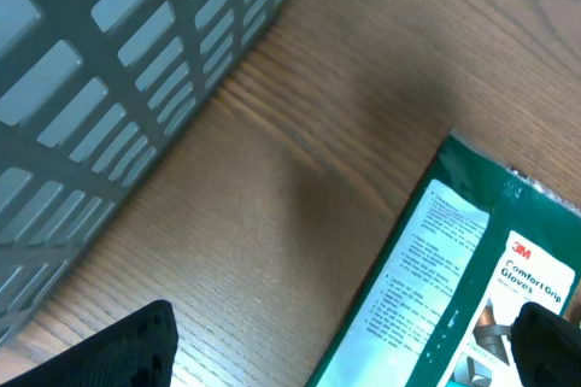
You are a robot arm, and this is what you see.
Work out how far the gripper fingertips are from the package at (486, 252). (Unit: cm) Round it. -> Approx. 21 cm
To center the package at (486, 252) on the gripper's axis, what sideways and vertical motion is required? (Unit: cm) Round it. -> 10 cm right / 9 cm down
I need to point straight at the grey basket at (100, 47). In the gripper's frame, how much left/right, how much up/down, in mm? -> 73 mm left / 58 mm up
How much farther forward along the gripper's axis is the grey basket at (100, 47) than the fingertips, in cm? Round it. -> Approx. 5 cm
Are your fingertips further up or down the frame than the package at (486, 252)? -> Down
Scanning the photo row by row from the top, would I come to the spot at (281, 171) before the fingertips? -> Yes
